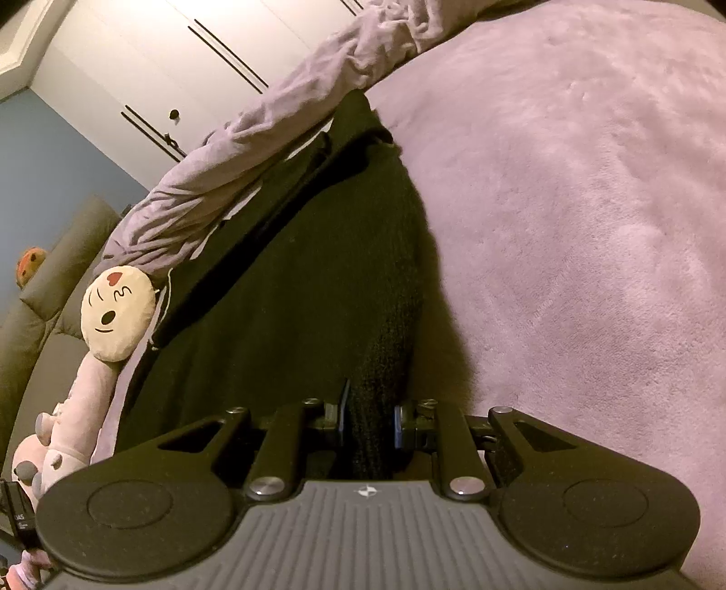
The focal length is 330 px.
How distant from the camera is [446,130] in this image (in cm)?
29.7

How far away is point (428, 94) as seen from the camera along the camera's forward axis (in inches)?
14.89

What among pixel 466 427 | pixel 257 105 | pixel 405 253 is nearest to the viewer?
pixel 466 427

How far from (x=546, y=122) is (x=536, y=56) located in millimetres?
169

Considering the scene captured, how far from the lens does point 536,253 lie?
164mm

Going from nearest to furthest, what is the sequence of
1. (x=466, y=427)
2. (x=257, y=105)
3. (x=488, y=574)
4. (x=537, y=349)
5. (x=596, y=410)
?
(x=488, y=574)
(x=466, y=427)
(x=596, y=410)
(x=537, y=349)
(x=257, y=105)

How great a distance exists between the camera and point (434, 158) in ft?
0.922

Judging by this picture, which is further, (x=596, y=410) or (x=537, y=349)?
(x=537, y=349)

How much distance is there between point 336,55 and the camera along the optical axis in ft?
1.845

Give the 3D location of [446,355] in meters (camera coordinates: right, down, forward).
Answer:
(0.042, 0.026, 0.174)

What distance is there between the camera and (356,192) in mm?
296

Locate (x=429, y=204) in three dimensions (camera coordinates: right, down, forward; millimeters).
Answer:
(47, -76, 245)

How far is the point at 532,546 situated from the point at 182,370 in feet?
1.209

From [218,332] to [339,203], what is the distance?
17.4cm

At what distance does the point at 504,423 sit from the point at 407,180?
221 millimetres

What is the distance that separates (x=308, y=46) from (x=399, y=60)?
5.585ft

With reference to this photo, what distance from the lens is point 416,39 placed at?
0.517m

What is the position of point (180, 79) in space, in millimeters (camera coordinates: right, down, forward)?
(-1278, -1557, 1680)

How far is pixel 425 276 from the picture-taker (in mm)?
212

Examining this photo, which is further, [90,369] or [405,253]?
[90,369]

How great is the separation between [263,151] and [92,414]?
2.538 ft

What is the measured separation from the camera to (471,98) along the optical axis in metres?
0.302
